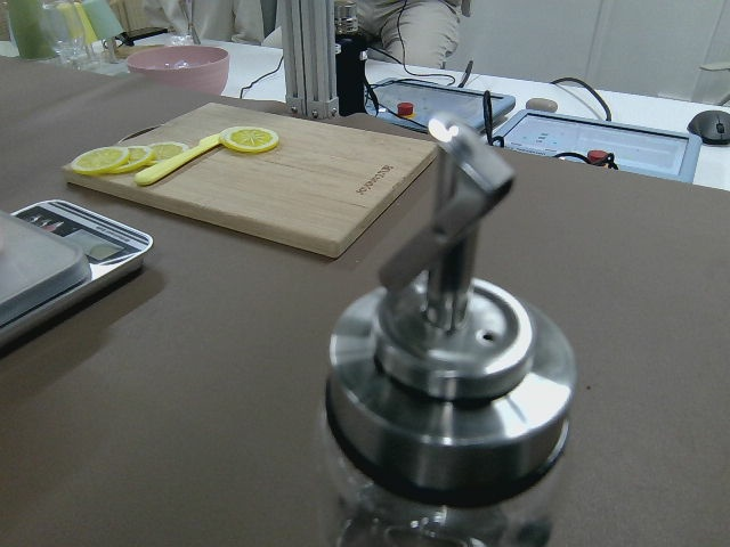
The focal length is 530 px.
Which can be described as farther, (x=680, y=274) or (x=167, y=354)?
(x=680, y=274)

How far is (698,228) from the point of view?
474 millimetres

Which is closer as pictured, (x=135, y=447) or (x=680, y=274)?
(x=135, y=447)

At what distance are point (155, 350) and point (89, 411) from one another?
0.181ft

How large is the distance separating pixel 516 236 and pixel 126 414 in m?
0.333

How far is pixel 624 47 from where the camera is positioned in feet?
7.084

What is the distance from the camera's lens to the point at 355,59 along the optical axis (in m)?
0.773

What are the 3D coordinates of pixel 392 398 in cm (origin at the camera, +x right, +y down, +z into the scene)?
(0.5, 2.4, 10.0)

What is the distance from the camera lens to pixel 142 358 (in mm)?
339

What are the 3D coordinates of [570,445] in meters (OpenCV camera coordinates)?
(0.111, 0.094, 0.285)

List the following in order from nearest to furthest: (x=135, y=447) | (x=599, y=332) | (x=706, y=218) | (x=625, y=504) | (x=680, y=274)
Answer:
(x=625, y=504) → (x=135, y=447) → (x=599, y=332) → (x=680, y=274) → (x=706, y=218)

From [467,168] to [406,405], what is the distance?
4.5 cm

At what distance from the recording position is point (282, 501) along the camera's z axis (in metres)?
0.258

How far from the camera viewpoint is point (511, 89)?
116.5 centimetres

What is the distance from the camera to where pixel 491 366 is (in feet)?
0.319

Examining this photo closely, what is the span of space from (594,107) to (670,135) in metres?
0.235

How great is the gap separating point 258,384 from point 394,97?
32.65 inches

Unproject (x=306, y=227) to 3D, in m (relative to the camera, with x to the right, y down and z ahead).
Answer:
(-0.051, -0.038, 0.444)

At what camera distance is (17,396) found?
313 mm

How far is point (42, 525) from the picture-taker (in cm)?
24.7

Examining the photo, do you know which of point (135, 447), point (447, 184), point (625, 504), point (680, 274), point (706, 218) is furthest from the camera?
point (706, 218)

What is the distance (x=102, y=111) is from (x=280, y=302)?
20.65 inches

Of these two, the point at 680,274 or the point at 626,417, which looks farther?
the point at 680,274
